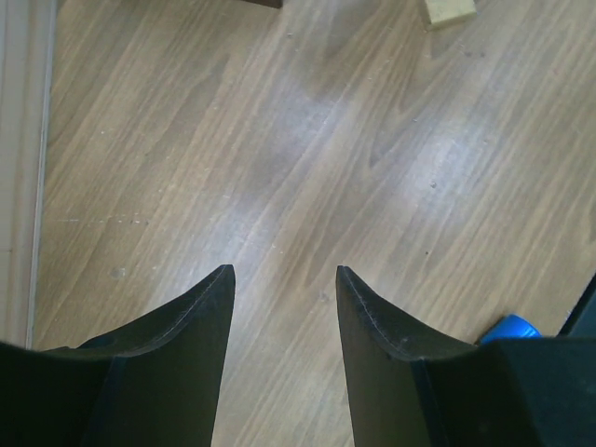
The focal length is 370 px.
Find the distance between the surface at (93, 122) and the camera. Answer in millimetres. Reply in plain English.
Looking through the camera, the surface at (93, 122) is about 263mm away.

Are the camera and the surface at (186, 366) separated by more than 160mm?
no

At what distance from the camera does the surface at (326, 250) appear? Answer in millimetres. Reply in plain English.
The camera sees the surface at (326, 250) at a depth of 265mm.

